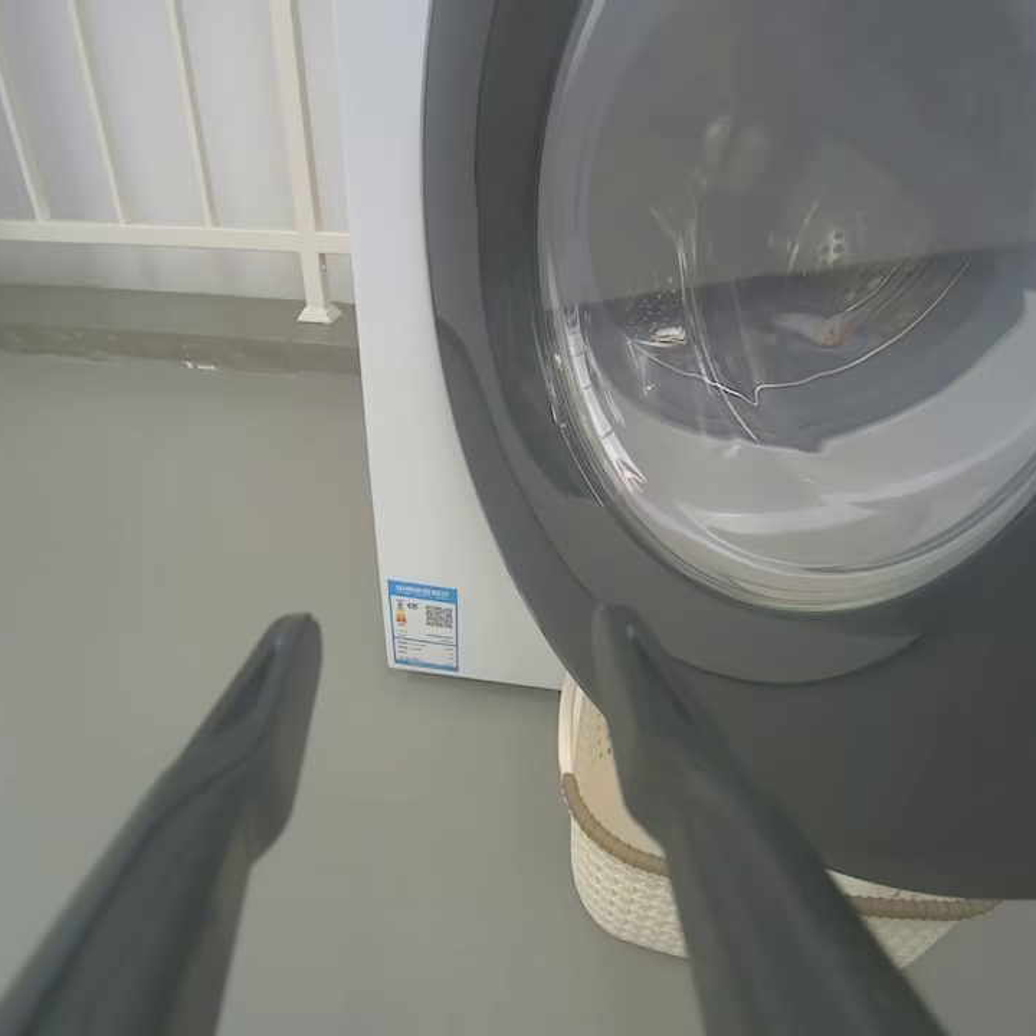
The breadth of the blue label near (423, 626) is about 0.067 metres.
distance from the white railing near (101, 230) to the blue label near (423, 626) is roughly 1.087 metres
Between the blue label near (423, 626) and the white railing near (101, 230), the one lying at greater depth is the white railing.
